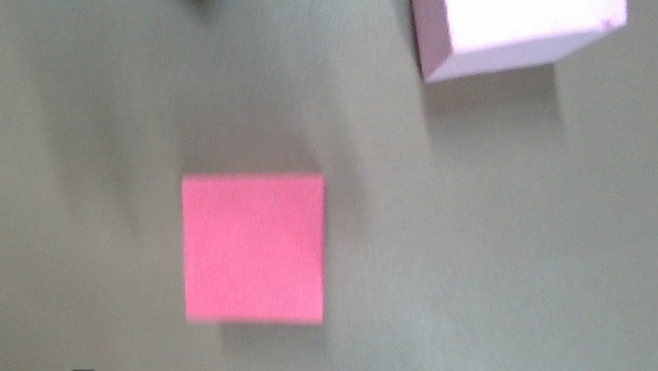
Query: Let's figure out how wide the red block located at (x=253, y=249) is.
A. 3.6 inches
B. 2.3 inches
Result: B. 2.3 inches
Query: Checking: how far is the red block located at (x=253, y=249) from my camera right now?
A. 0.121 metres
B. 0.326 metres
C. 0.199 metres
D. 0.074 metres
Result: C. 0.199 metres
